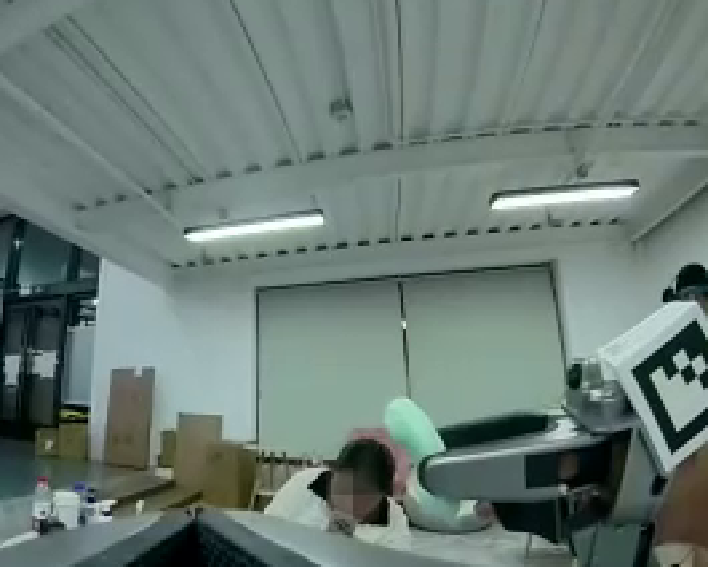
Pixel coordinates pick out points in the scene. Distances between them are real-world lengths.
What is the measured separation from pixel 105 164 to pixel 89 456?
387.3 cm

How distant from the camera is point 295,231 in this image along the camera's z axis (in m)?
4.253

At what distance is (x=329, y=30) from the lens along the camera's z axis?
188.6 cm

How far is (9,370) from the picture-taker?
4.256 meters

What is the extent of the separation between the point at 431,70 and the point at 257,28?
0.994 metres

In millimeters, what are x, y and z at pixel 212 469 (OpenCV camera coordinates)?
(-1411, 2029, 3922)

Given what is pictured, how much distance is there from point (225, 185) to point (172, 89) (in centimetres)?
105.3

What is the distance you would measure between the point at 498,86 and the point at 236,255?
10.969ft

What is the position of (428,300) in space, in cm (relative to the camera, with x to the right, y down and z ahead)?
(85.5, 19.4, 488.6)

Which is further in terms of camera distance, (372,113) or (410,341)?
(410,341)

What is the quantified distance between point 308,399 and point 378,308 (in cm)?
132.2

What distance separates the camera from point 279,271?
490.6 cm

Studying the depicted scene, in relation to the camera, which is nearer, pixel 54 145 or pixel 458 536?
pixel 54 145

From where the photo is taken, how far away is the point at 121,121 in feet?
7.139

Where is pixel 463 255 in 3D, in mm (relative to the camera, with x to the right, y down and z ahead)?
(1241, -316, 4863)

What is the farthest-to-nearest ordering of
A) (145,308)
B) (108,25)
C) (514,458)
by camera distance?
(145,308)
(108,25)
(514,458)

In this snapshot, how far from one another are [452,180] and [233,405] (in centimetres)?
332.8

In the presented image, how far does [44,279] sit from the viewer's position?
456.4 cm

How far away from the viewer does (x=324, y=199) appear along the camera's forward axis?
365.0 cm

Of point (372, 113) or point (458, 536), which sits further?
point (458, 536)

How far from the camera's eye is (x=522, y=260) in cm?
478.5

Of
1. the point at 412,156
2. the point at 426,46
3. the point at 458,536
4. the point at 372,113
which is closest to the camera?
the point at 426,46

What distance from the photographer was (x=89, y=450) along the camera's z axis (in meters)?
4.067
